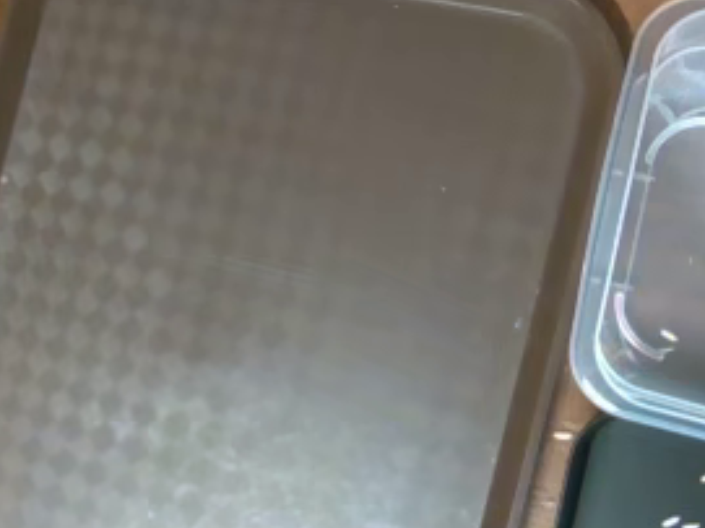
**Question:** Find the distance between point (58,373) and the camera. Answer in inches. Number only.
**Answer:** 16.3

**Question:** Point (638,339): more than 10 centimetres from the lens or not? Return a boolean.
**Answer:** True

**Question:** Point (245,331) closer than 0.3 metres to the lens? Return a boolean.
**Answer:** False

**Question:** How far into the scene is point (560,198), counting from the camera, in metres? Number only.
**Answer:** 0.366

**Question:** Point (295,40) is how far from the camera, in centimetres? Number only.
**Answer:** 39.4

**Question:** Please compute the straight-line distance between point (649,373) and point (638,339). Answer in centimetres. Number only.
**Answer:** 1.4

